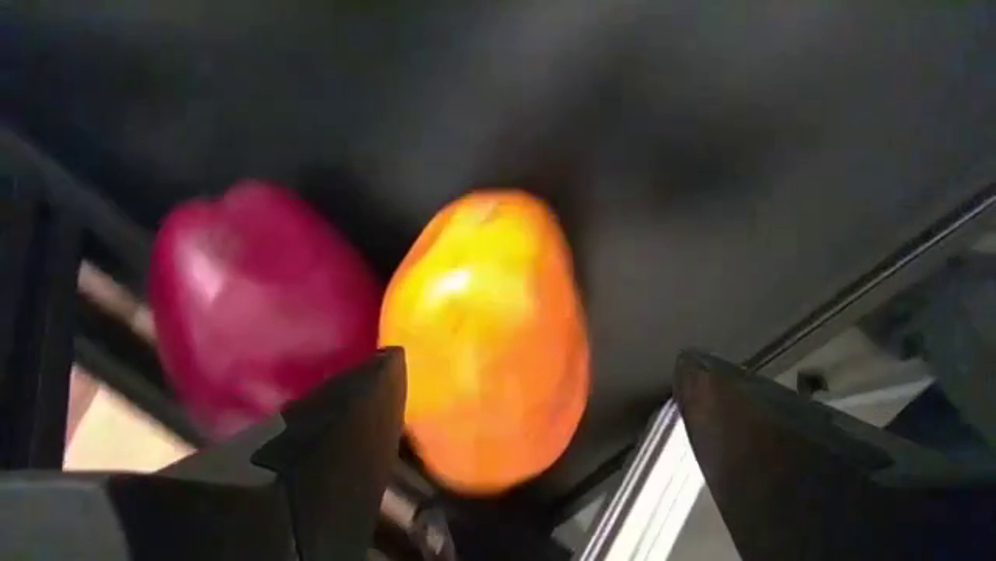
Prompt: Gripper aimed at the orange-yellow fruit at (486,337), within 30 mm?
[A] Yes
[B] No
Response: [A]

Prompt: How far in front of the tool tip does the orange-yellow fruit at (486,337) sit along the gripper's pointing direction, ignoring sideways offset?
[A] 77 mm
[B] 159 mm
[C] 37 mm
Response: [C]

